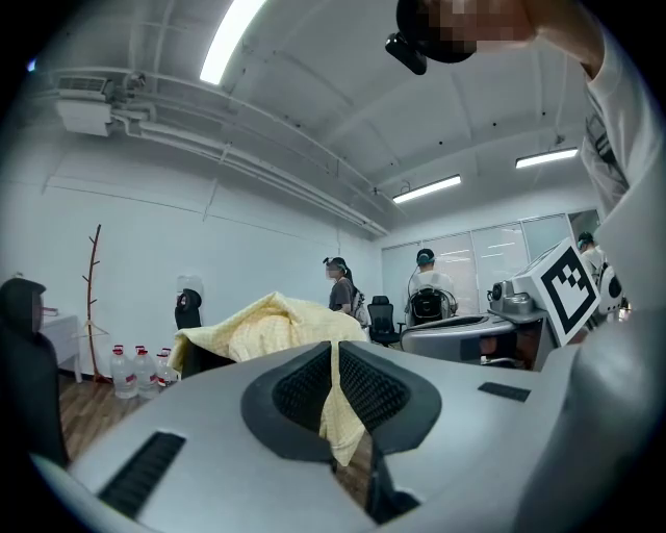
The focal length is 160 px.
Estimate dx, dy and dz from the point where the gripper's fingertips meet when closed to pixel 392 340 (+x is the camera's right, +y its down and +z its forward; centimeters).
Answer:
(95.3, 118.7, 222.7)

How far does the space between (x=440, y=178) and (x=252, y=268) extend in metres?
3.933

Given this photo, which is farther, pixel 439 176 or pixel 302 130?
pixel 439 176

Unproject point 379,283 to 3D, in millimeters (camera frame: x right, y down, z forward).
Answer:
(1160, 474, 3920)

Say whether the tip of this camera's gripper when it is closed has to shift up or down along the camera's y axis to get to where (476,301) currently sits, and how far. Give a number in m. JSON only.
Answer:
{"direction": "down", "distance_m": 0.635}

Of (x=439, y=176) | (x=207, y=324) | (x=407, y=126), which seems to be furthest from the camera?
(x=439, y=176)

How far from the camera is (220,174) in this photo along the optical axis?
1714 mm

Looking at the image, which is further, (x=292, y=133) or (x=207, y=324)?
(x=292, y=133)

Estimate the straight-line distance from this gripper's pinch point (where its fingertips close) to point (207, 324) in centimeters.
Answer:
208.5

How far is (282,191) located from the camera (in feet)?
7.989

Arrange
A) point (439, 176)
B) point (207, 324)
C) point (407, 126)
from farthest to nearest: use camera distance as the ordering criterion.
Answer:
1. point (439, 176)
2. point (407, 126)
3. point (207, 324)

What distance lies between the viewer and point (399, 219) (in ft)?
12.068

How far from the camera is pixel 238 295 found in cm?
178.6

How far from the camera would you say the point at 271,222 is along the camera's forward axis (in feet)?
7.336

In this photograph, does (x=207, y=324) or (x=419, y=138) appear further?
(x=419, y=138)

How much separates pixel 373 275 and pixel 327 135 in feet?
10.559

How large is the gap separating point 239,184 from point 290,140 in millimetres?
1129

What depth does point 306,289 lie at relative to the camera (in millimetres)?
2539

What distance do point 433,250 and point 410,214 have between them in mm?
1031

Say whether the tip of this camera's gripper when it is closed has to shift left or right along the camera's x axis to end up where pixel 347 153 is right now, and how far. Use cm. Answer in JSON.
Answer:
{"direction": "right", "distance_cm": 23.6}

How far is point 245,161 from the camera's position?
1.567 meters

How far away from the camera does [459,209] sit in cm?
269.3

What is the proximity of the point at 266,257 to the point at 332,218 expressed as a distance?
66.23 inches

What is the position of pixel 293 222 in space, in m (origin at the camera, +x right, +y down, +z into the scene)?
(-0.669, -0.720, 2.536)

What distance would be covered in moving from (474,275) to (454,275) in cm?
38.9

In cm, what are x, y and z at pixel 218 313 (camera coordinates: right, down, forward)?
(-137.1, 57.7, 157.2)

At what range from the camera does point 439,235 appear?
2964 millimetres
